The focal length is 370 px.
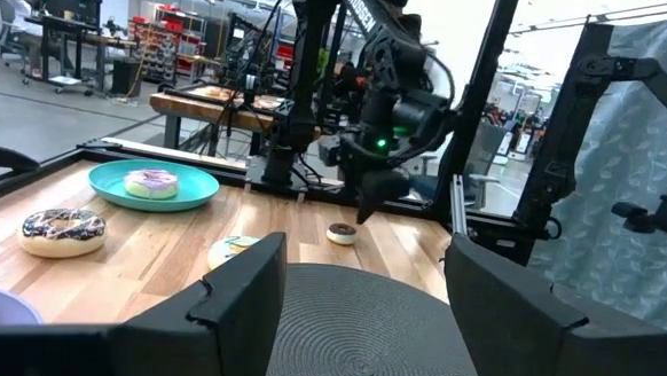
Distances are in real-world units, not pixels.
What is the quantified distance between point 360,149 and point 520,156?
3.751m

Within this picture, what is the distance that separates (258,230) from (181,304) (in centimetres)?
52.5

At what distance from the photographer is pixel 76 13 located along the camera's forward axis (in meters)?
4.145

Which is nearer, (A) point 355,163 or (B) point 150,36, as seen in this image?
(A) point 355,163

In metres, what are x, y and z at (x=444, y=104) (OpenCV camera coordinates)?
(0.146, -0.110, 0.488)

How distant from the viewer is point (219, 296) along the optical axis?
6.7cm

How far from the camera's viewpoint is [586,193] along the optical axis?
6.022ft

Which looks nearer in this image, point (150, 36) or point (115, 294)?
point (115, 294)

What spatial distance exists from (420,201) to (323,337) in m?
0.524

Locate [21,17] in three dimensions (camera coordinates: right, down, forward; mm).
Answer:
(-3405, -1856, 4058)

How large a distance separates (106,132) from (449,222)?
3.371m

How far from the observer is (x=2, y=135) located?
2675 mm

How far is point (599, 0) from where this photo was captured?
9.738 ft

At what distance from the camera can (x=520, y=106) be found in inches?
145.11

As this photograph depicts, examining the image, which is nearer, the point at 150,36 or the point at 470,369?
the point at 470,369

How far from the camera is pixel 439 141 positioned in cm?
50.2

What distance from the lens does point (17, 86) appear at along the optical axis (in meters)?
4.063

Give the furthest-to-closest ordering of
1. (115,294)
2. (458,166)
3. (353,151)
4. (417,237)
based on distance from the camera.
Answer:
(458,166) → (417,237) → (353,151) → (115,294)

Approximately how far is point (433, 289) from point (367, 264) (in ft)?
0.332

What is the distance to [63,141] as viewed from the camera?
2816 mm

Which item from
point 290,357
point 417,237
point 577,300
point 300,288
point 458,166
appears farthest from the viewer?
point 458,166

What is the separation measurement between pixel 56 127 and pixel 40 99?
1097 mm

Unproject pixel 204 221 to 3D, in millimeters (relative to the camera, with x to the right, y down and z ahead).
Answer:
(-197, 52, 570)
